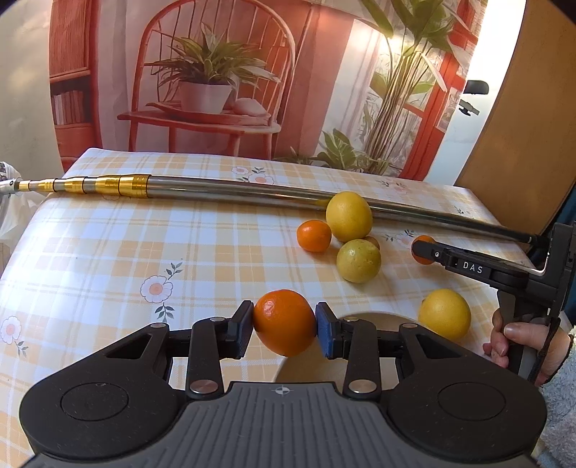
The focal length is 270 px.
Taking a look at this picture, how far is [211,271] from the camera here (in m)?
0.26

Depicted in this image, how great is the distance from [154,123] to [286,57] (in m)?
0.40

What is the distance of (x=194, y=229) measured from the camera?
29.3cm

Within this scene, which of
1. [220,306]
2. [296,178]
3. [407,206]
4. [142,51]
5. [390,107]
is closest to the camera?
[220,306]

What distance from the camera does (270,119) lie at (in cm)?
67.2

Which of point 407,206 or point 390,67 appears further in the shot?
point 390,67

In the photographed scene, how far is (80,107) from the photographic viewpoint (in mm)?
542

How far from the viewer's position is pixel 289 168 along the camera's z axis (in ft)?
1.47

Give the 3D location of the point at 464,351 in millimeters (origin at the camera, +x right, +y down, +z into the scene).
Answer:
(58, 35, 67)

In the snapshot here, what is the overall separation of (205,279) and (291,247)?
0.10m

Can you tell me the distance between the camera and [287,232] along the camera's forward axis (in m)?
0.32

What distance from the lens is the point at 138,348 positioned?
77 millimetres

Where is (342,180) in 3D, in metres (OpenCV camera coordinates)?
(0.104, -0.109, 0.455)

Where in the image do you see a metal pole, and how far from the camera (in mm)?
(223, 189), 322 mm

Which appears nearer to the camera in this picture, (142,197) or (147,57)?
(142,197)

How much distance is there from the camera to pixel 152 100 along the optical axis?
23.27 inches

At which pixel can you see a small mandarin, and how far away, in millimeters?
(313, 235), 288 millimeters

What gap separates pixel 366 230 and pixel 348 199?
4.2cm

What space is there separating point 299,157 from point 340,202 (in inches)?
19.74
